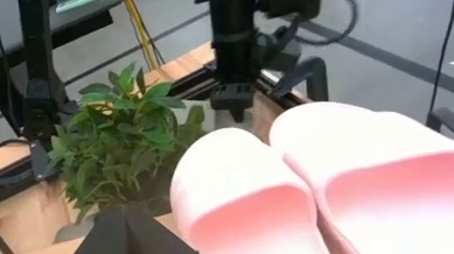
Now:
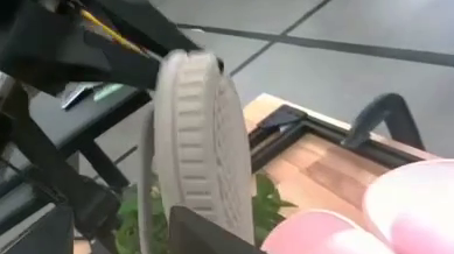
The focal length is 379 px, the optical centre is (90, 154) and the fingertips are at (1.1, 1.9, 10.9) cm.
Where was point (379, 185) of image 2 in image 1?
[280, 121]
